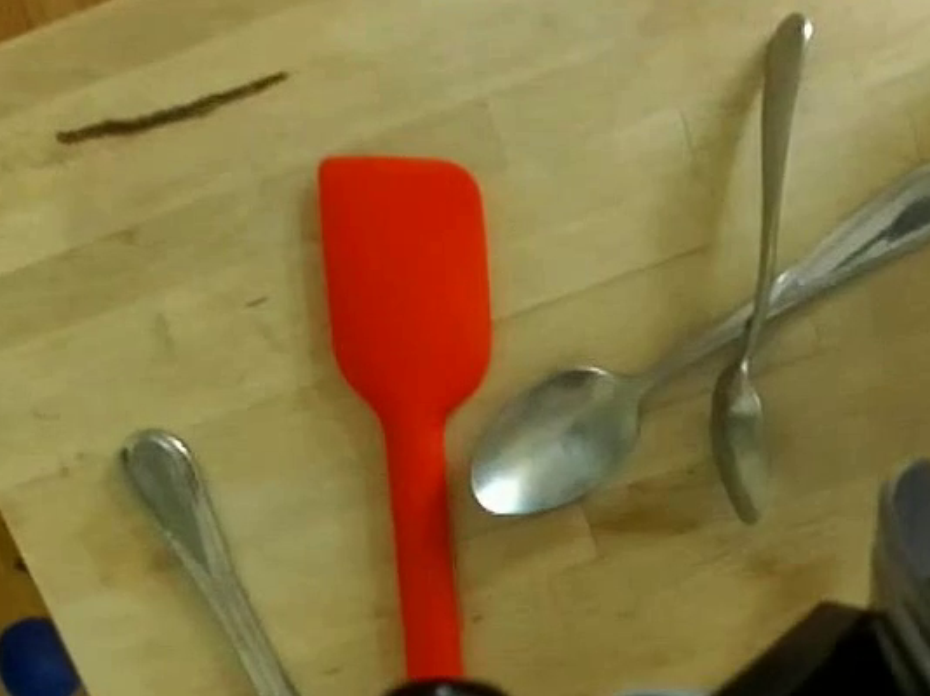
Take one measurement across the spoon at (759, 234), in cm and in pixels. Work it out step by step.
Physical span ≈ 16.3 cm
Edges: (734, 507), (780, 22)
Span in pixels = sqrt((780 - 734)^2 + (507 - 22)^2) = 487 px
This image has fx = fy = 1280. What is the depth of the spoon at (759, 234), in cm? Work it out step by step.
Distance from the camera = focal length * physical span / span in pixels = 1280 * 16.3 / 487 = 42.8 cm
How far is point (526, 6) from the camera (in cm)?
41.7
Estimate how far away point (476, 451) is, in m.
0.441
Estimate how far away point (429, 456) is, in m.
0.452
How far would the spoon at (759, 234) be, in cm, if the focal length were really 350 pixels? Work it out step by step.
Distance from the camera = focal length * physical span / span in pixels = 350 * 16.3 / 487 = 11.7 cm
